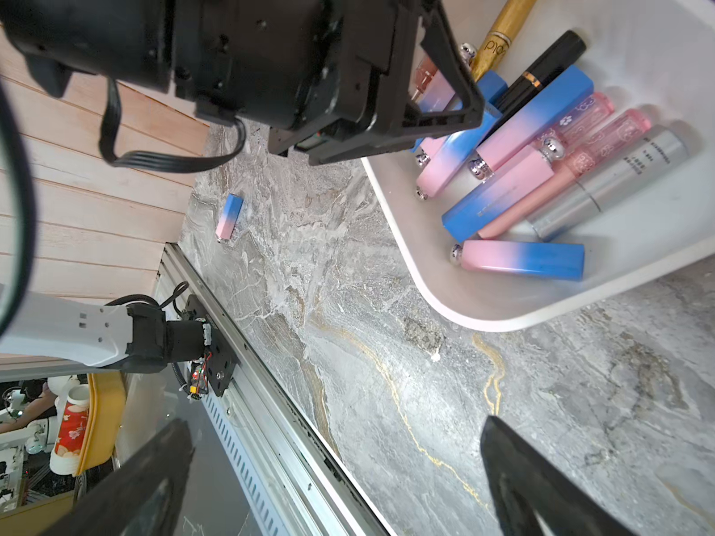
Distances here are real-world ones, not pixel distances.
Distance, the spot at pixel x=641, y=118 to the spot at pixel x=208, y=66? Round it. Around 23 centimetres, point to point.
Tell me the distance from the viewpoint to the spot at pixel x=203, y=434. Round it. About 48 centimetres from the camera.
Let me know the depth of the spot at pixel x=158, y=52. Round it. Roughly 11 centimetres.
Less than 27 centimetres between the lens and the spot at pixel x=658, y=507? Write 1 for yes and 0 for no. 1
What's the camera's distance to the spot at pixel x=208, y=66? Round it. The spot at pixel x=208, y=66 sits about 11 centimetres away.
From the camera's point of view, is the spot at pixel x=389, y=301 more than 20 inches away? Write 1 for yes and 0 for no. 0
